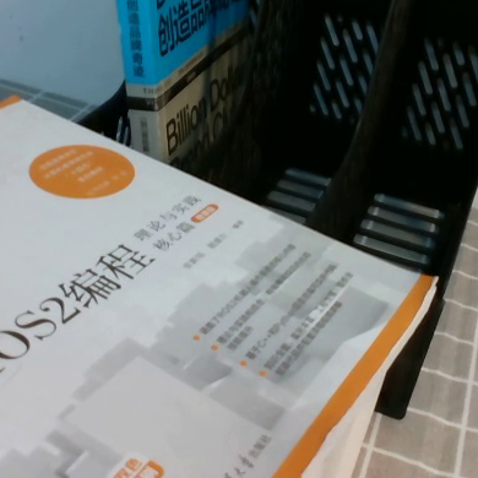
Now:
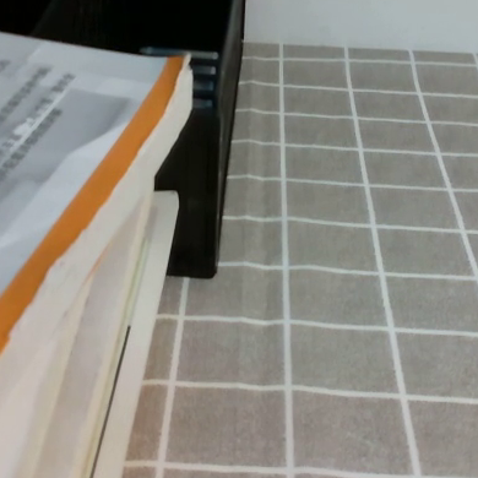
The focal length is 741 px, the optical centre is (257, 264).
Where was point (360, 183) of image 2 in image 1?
out of view
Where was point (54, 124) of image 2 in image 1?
[336, 314]
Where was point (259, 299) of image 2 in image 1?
[436, 450]
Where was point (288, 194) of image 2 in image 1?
[477, 359]
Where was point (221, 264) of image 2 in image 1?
[409, 409]
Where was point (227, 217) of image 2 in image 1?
[422, 368]
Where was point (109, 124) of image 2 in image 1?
[372, 322]
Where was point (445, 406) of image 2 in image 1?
out of view
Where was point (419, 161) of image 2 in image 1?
out of view
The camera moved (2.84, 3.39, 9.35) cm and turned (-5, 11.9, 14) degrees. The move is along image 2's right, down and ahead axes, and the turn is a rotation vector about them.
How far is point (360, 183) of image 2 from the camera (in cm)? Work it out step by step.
Match in image 1: out of view, so can't triangulate
Depth by eye ≈ 42.0 cm
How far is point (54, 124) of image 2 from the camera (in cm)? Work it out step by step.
Match in image 1: (336, 314)
Lens distortion: small
Corrected for the turn = (336, 314) rotated by (5, -11.9, -14) degrees = (185, 248)
Shift in x = 185 − 54 = 131 px
Pixels from centre = 185 − 257 = -72 px
Depth = (focal length × move right − pixels from centre × move ahead) ÷ shift = (741 × 2.84 − (-72) × 9.35) ÷ 131 = (2104.44 − (-673.2)) ÷ 131 = 2777.64 ÷ 131 = 21.2 cm
